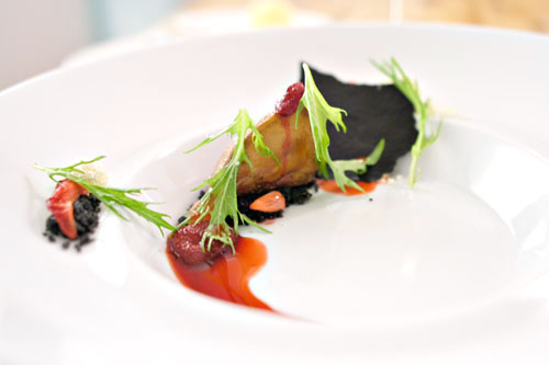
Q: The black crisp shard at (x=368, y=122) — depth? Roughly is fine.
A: Approximately 33 centimeters.
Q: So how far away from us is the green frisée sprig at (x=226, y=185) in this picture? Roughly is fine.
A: Approximately 27 centimeters.
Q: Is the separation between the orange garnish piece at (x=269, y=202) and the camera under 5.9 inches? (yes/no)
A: No.
